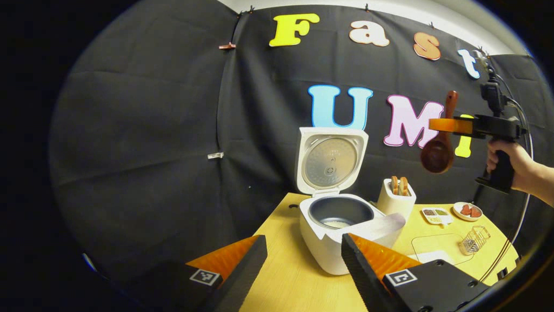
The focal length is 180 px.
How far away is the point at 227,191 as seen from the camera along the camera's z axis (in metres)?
1.007

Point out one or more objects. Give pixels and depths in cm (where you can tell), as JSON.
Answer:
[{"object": "white rice cooker", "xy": [333, 220], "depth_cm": 56.6}, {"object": "dark brown wooden spoon", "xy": [439, 147]}, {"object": "round wooden table", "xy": [290, 285], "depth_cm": 33.7}]

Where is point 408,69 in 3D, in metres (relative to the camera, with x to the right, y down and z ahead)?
(0.679, -0.545, 0.612)

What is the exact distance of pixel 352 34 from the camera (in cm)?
67.0

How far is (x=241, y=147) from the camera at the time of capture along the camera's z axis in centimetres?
97.6

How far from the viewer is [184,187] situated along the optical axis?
75.8 cm

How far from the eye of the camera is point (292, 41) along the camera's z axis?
2.546 ft

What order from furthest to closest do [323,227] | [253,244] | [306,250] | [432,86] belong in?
[432,86] > [306,250] > [323,227] > [253,244]

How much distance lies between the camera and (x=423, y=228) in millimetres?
468

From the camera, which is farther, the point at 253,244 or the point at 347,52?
the point at 347,52

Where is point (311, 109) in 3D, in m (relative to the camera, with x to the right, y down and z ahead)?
(0.170, -0.273, 0.848)

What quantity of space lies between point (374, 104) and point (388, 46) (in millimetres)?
426

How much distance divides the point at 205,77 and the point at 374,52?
35.88 inches

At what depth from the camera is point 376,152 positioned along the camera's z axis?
78.9cm

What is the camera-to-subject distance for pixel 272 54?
0.836 meters

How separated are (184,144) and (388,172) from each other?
3.478 ft

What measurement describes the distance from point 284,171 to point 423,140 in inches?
31.99

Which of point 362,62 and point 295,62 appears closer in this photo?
point 362,62
